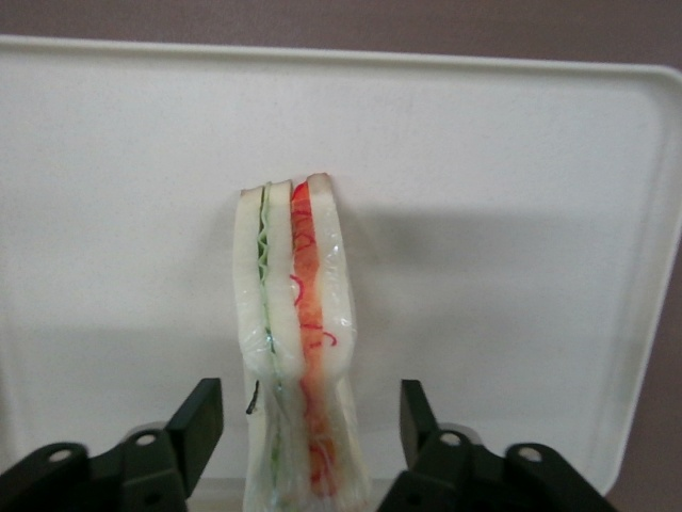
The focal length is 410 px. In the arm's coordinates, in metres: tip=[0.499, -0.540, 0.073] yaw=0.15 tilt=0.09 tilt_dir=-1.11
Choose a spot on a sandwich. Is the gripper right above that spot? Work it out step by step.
Sandwich: at (293, 320)
Spot straight below the gripper: (313, 393)
Gap right in the image ≈ -0.006 m
Gap up in the image ≈ 0.031 m
Image right, in the arm's axes = (cos(yaw), sin(yaw)) = (cos(0.15), sin(0.15)) = (0.989, 0.149)
Image up, in the arm's axes = (-sin(yaw), cos(yaw)) = (-0.149, 0.989)
Move = gap right × image right + gap up × image up = -0.006 × (0.989, 0.149) + 0.031 × (-0.149, 0.989) = (-0.011, 0.030) m
Target = tip + move = (0.499, -0.540) + (-0.011, 0.030) = (0.488, -0.510) m
Length of the move = √((-0.011)² + 0.030²) = 0.032 m
Lined up (within 0.02 m)? 0.032 ≥ 0.02, so no
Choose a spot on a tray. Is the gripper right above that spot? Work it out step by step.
Tray: at (513, 212)
Spot straight below the gripper: (313, 393)
Gap right in the image ≈ 0.104 m
Gap up in the image ≈ 0.061 m
Image right, in the arm's axes = (cos(yaw), sin(yaw)) = (cos(0.15), sin(0.15)) = (0.989, 0.149)
Image up, in the arm's axes = (-sin(yaw), cos(yaw)) = (-0.149, 0.989)
Move = gap right × image right + gap up × image up = 0.104 × (0.989, 0.149) + 0.061 × (-0.149, 0.989) = (0.094, 0.076) m
Target = tip + move = (0.499, -0.540) + (0.094, 0.076) = (0.593, -0.464) m
Length of the move = √(0.094² + 0.076²) = 0.121 m
Lined up (within 0.02 m)? 0.121 ≥ 0.02, so no
